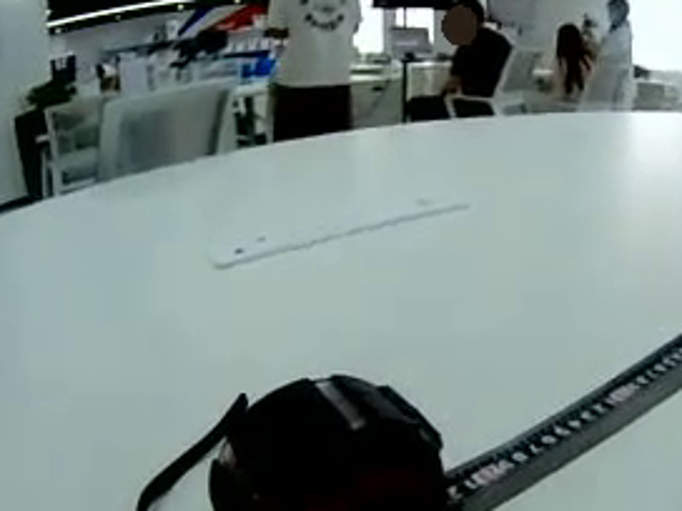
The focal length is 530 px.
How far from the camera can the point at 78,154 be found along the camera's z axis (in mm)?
3127

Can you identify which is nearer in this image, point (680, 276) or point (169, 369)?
point (169, 369)

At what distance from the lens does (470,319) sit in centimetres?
37.0

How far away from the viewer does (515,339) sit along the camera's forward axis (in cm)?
33.9

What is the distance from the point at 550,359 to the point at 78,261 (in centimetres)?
51.6

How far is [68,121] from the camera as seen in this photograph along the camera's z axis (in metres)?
3.034

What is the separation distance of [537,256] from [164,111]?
1068mm

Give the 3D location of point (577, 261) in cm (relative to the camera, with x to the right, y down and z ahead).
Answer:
(21.3, 0.4, 44.9)

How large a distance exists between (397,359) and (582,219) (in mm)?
340

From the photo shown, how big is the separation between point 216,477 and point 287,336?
20.3 centimetres

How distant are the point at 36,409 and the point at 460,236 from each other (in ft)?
1.357

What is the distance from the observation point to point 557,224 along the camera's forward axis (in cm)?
54.5

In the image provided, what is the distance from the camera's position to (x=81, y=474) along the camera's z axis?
0.257m

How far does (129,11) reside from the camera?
231.95 inches

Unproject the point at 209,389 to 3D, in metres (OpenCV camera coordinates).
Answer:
(-0.086, 0.081, 0.322)

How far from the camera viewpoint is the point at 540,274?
0.429 metres

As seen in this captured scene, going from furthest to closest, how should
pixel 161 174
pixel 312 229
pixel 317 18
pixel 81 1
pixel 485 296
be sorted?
pixel 81 1
pixel 317 18
pixel 161 174
pixel 312 229
pixel 485 296

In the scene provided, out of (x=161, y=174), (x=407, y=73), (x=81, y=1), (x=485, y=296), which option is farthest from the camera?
(x=81, y=1)

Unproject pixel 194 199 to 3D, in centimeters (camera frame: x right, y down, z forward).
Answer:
(-21.4, -8.2, 75.0)

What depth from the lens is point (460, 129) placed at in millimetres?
1135

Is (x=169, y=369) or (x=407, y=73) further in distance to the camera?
(x=407, y=73)

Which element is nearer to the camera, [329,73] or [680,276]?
[680,276]

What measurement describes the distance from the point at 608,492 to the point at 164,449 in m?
0.234
